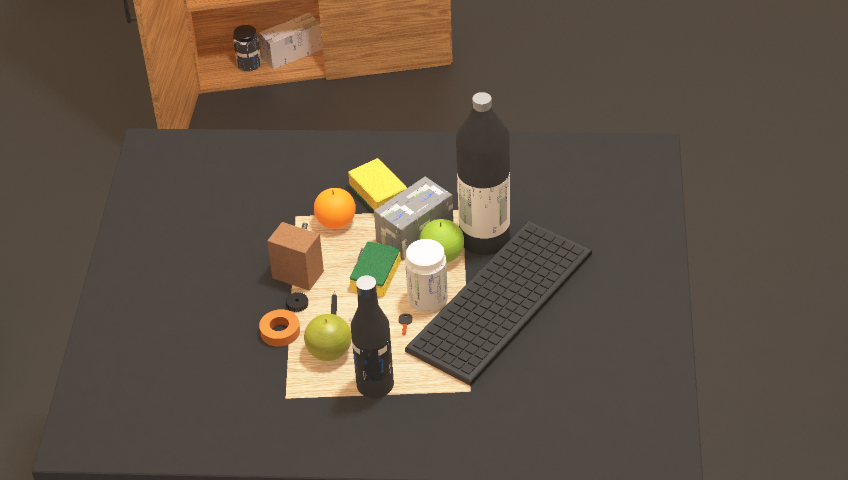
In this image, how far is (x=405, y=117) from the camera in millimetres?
4703

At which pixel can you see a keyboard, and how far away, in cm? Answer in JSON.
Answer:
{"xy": [498, 302], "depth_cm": 288.4}

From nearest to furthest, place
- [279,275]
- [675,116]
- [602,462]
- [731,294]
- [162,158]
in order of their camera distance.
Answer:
[602,462] < [279,275] < [162,158] < [731,294] < [675,116]

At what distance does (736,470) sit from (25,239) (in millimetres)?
1864

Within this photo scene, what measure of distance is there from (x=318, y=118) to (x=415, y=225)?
1802 mm

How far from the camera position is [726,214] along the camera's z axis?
4.385 metres

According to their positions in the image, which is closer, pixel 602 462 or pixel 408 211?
pixel 602 462

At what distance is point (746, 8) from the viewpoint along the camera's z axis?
498.8cm

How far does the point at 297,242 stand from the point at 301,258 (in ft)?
0.091

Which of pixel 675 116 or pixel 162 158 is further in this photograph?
pixel 675 116

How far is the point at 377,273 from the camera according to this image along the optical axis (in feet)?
9.588

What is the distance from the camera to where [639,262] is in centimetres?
296.2

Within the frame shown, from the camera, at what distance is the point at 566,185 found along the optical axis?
3107 mm

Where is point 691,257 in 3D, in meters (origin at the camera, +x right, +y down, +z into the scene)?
(0.655, 0.043, 4.282)

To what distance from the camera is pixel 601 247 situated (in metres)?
2.991

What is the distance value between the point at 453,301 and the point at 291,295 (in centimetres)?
27.2

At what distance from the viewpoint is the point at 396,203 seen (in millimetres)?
2980

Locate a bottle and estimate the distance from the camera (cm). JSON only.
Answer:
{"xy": [371, 342], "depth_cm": 267.8}

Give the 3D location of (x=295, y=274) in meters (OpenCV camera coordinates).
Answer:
(-0.215, 0.058, 2.931)
